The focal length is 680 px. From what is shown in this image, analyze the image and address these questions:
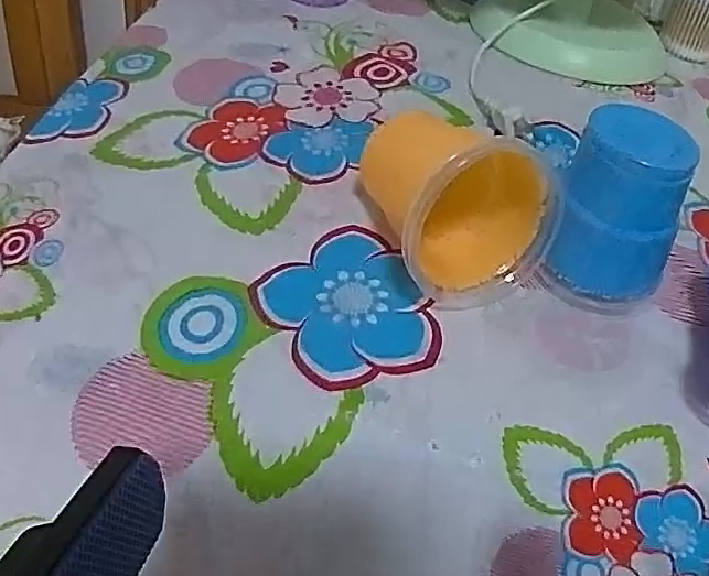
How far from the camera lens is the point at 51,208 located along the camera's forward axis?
33.0 cm

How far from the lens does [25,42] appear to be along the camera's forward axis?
2.214 feet

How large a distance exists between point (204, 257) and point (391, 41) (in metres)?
0.274

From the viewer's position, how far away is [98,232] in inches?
12.64

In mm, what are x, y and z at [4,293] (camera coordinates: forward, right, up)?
(288, -165, -4)

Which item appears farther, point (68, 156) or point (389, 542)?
point (68, 156)

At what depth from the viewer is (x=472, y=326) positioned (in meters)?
0.296

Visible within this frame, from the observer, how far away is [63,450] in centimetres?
23.5

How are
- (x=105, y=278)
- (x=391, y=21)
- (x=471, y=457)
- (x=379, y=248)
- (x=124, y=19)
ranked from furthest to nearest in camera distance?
(x=124, y=19) > (x=391, y=21) > (x=379, y=248) > (x=105, y=278) > (x=471, y=457)

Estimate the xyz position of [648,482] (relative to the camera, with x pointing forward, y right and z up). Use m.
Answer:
(0.241, 0.113, -0.078)

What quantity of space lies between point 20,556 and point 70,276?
0.237 meters

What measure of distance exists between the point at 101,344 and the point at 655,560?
235 millimetres

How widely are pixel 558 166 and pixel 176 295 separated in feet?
0.774

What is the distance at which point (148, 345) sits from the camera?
276 millimetres

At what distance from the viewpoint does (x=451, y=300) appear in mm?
306

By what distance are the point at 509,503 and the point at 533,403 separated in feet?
0.160

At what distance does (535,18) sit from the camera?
0.508 m

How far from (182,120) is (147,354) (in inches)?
7.13

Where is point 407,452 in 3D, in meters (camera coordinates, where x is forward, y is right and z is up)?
(0.249, 0.019, -0.062)

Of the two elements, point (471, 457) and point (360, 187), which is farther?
point (360, 187)

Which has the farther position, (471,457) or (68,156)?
(68,156)

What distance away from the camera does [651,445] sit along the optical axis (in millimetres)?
254

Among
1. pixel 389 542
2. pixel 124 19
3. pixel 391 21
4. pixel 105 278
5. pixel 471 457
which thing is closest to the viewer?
pixel 389 542
